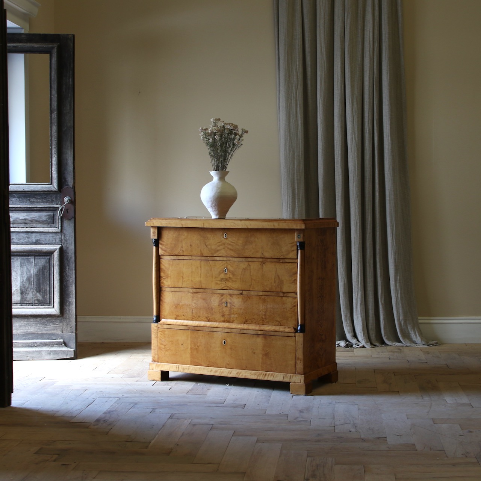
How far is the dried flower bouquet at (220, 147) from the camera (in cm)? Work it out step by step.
Edges: (236, 124), (213, 170)
True size ≈ 28.0 cm
Apparent size = sqrt((236 - 213)^2 + (170 - 124)^2) = 51 px
Focal length ≈ 580 px
Depth = focal length * true size / apparent size = 580 * 28.0 / 51 = 318.4 cm
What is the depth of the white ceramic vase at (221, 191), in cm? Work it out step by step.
Edges: (218, 170), (218, 218)
True size ≈ 25.9 cm
Apparent size = 218 - 170 = 48 px
Depth = focal length * true size / apparent size = 580 * 25.9 / 48 = 313.0 cm
